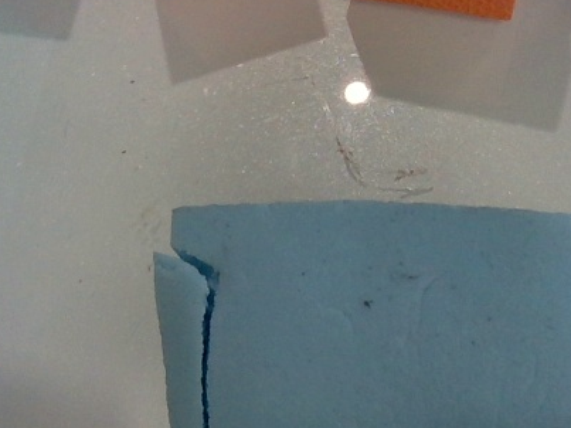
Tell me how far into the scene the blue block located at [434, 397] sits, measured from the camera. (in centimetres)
5.9 cm
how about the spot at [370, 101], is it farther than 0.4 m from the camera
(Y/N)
N
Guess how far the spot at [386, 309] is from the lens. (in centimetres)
6.1 cm
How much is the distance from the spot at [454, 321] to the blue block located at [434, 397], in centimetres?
0.9 cm
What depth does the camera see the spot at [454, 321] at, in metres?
0.060 m
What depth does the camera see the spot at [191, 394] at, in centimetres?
6.6 cm
